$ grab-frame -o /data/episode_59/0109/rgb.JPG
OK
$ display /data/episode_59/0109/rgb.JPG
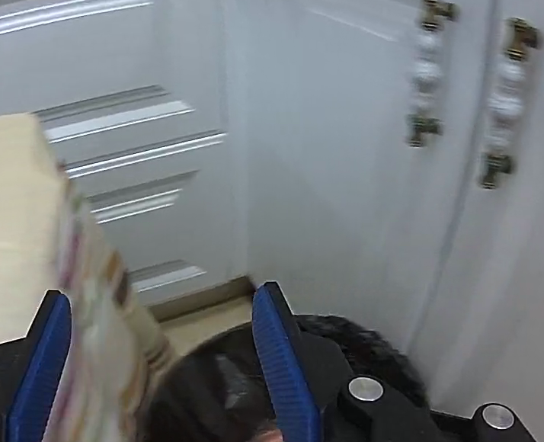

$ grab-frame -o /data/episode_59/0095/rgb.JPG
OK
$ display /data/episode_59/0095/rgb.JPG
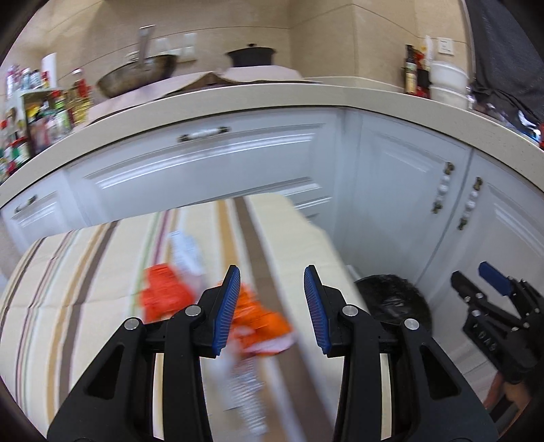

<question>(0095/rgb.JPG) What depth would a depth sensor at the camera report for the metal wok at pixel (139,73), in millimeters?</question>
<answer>414 mm</answer>
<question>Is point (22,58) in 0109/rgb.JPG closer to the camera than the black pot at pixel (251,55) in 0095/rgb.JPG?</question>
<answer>Yes</answer>
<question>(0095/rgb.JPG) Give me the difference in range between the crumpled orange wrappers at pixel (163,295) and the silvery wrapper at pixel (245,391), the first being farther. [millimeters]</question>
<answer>57 mm</answer>
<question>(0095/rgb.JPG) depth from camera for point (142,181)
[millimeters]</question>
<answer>438 mm</answer>
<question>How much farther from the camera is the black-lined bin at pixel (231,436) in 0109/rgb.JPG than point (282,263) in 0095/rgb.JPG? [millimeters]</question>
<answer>184 mm</answer>
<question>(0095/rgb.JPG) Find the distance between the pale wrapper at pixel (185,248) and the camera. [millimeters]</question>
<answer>257 mm</answer>
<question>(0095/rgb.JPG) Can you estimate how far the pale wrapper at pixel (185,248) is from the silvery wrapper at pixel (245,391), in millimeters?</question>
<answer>190 mm</answer>
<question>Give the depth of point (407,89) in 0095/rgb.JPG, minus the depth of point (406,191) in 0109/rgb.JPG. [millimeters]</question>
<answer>136 mm</answer>
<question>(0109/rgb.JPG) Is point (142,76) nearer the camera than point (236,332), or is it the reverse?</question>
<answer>Point (236,332)</answer>
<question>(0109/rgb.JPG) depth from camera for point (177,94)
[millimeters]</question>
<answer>630 mm</answer>
